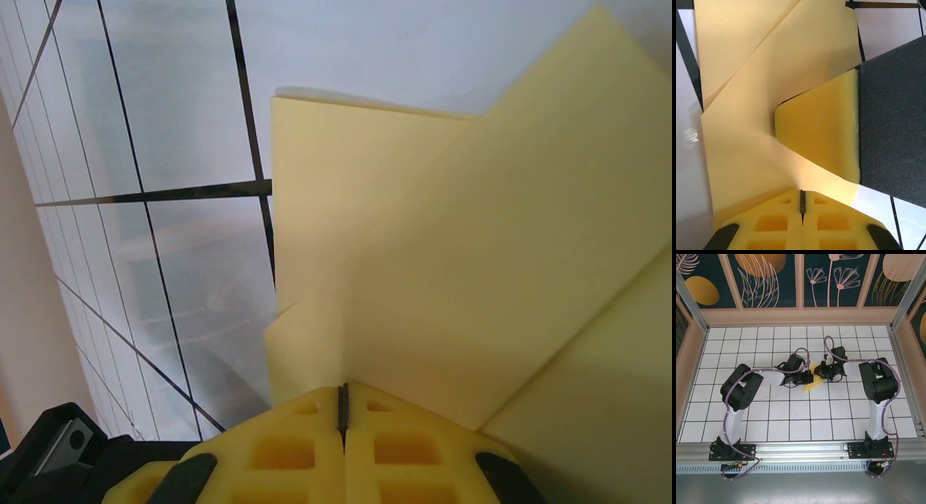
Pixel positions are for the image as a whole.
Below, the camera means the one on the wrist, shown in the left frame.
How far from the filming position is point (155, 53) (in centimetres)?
13.2

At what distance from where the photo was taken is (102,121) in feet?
0.66

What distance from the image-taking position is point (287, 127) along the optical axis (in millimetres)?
89

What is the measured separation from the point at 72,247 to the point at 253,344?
33.8cm

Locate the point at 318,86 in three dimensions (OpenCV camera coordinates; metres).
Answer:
(-0.003, -0.032, 0.078)

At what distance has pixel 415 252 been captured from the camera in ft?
0.23

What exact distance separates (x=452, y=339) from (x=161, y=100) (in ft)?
0.40

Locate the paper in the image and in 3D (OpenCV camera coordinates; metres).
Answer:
(462, 252), at (0.019, -0.001, 0.063)

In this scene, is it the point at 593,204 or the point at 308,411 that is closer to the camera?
the point at 593,204

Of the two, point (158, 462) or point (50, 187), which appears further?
point (50, 187)

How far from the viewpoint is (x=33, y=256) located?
1.938 feet

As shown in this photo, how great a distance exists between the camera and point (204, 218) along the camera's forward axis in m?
0.13

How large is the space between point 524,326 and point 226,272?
0.10 m

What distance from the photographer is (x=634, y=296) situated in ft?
0.15

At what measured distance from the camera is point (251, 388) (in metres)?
0.14

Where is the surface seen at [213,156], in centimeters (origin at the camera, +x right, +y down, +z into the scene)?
(-3.5, -2.9, 11.9)

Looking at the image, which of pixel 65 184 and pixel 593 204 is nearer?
pixel 593 204
